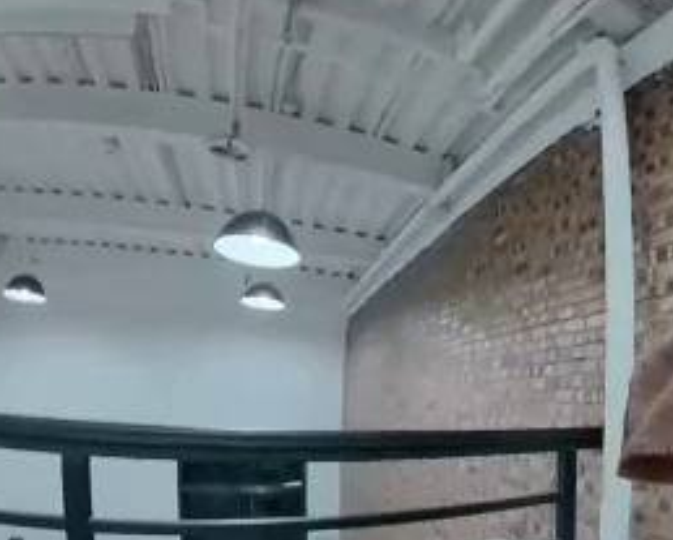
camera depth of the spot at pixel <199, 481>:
5528mm
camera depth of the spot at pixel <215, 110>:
2940mm
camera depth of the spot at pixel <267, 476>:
5707mm
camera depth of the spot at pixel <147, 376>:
5653mm
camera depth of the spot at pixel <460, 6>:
1871mm
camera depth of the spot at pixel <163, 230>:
4646mm
